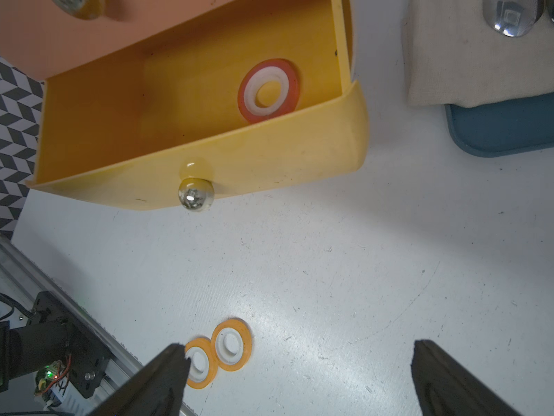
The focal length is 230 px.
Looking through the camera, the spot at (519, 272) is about 19.9 centimetres away.
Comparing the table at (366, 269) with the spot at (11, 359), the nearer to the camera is the table at (366, 269).
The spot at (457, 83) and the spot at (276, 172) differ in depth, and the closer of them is the spot at (276, 172).
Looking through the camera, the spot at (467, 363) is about 20.0 centimetres away.
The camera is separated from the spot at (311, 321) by 25.0 centimetres.
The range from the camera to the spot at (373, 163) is 25.4 centimetres.
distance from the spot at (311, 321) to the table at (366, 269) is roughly 7.9 centimetres
